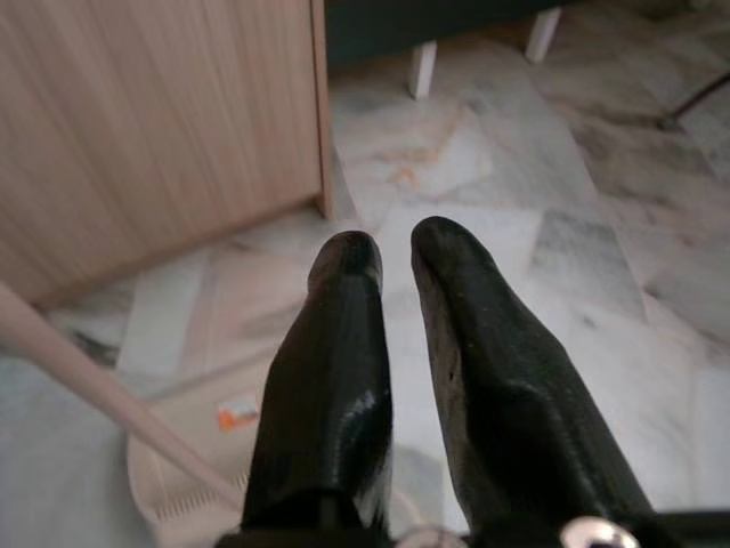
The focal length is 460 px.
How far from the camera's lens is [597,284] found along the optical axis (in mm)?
899

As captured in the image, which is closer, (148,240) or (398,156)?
(148,240)

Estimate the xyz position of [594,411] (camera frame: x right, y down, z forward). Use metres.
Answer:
(0.034, 0.022, 0.070)

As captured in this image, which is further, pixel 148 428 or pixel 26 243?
pixel 26 243

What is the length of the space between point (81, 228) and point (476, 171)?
781mm

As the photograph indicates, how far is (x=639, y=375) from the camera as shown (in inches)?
32.14

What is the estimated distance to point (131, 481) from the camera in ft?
1.954

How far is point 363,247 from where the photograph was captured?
0.292ft

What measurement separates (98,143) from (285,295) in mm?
387

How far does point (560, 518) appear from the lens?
0.203ft

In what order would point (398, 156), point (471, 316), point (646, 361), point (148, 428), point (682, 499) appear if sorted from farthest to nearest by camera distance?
1. point (398, 156)
2. point (646, 361)
3. point (682, 499)
4. point (148, 428)
5. point (471, 316)

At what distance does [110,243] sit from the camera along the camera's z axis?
0.733 metres

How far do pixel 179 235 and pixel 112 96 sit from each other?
0.282 meters

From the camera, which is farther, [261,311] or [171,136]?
[261,311]

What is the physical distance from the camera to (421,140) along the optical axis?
3.618 ft

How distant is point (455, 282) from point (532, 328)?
14 millimetres

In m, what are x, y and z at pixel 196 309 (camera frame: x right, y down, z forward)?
(-0.308, 0.076, 0.832)

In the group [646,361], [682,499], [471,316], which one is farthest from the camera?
[646,361]

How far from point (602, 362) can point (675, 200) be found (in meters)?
0.464

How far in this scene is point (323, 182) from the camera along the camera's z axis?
2.815 ft

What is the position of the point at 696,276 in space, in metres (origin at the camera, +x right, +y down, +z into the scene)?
(0.651, 0.018, 0.920)

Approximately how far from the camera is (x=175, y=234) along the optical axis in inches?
31.00

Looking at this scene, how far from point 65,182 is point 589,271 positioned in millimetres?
899
